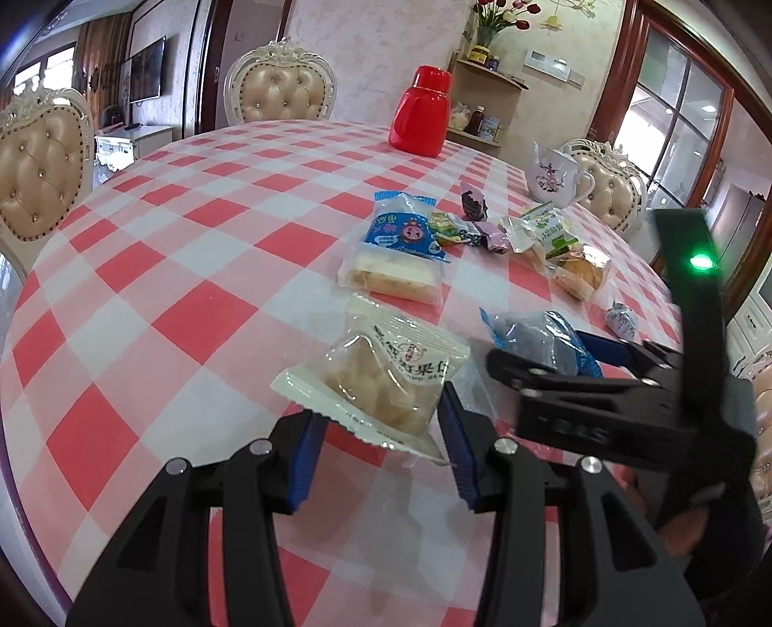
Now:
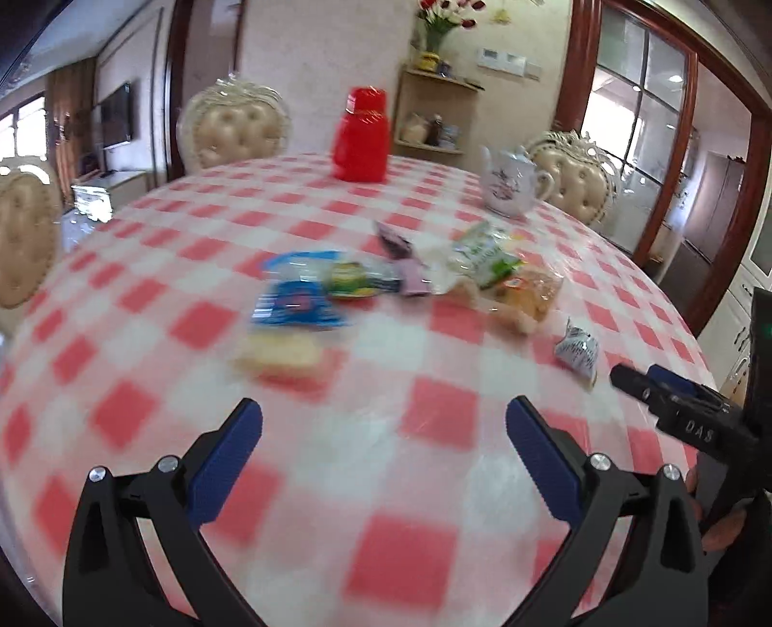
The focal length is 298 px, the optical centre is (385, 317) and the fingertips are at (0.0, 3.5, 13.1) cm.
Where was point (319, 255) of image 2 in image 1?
[418, 198]
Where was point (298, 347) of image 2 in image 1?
[414, 268]
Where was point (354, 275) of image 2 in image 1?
[446, 223]
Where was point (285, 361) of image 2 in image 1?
[405, 279]
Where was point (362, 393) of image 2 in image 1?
[468, 320]
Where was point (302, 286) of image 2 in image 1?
[414, 218]
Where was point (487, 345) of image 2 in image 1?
[554, 302]
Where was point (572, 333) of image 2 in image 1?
[617, 307]
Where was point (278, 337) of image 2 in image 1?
[393, 258]
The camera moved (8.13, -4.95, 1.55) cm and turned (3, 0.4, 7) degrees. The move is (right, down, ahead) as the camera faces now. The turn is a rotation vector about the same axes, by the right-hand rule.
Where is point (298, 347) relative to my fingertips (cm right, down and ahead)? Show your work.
Same point in image 1: (414, 268)
Lens distortion: small
Corrected for the turn = (414, 268) rotated by (-3, -0.4, -7) degrees = (407, 281)
Parallax in x = 407 − 298 = 109 px
Pixels from centre = 407 − 385 = 22 px
Depth = (focal length × move right − pixels from centre × move ahead) / parallax = (298 × 8.13 − 22 × 1.55) / 109 = (2422.74 − 34.1) / 109 = 2388.64 / 109 = 21.9 cm
Right of the camera ≈ -6.6 cm
Down from the camera ≈ 2.2 cm
From the fingertips = (right, down, depth) − fingertips = (-6.6, 2.2, 21.9) − (0.0, 3.5, 13.1) = (-6.6, -1.3, 8.8) cm
Would closing now pinch that exact spot? no
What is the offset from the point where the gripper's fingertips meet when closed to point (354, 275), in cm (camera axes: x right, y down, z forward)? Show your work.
Same point in image 1: (446, 223)
Lens distortion: small
Corrected for the turn = (446, 223) rotated by (-3, -0.4, -7) degrees = (432, 234)
Parallax in x = 432 − 354 = 78 px
Pixels from centre = 432 − 385 = 47 px
Depth = (focal length × move right − pixels from centre × move ahead) / parallax = (298 × 8.13 − 47 × 1.55) / 78 = (2422.74 − 72.85) / 78 = 2349.89 / 78 = 30.1 cm
Right of the camera = (x − centre x) × depth / focal length = (354 − 385) × 30.1 / 298 = -3.1 cm
Down from the camera = (y − centre y) × depth / focal length = (275 − 317) × 30.1 / 298 = -4.2 cm
From the fingertips = (right, down, depth) − fingertips = (-3.1, -4.2, 30.1) − (0.0, 3.5, 13.1) = (-3.1, -7.7, 17.0) cm
Would closing now pinch that exact spot? no
